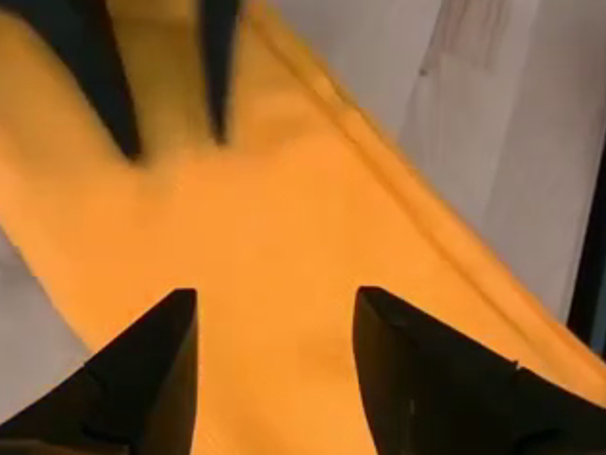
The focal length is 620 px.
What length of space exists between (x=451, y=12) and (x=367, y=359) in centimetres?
25.0

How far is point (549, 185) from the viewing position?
0.30 metres

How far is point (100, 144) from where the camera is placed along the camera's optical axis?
0.24m

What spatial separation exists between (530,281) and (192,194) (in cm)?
14.8

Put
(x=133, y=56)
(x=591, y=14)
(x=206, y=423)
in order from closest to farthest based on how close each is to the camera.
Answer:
(x=206, y=423)
(x=133, y=56)
(x=591, y=14)

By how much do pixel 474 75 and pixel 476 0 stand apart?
1.64 inches

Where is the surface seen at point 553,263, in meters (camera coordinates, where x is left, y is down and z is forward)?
(-0.106, 0.016, 0.286)

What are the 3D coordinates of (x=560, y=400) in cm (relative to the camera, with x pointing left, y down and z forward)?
(-2.7, 1.8, 7.1)

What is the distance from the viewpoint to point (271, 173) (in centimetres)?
25.6

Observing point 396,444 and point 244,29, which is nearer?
point 396,444

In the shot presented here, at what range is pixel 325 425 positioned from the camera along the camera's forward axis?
238 mm

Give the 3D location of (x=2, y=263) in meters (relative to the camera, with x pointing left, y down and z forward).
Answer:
(0.112, 0.014, 0.218)

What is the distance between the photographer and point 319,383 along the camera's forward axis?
0.793ft

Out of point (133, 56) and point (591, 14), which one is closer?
point (133, 56)

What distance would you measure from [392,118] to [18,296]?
0.17 metres

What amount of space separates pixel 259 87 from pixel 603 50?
0.587ft

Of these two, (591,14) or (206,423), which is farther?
(591,14)

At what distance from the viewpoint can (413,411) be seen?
3.24 inches

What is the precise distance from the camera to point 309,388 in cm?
24.0

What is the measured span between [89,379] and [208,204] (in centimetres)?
17.8

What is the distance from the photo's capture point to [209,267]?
23.9 cm

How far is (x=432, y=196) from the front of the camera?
0.903ft

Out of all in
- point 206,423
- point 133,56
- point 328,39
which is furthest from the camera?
point 328,39
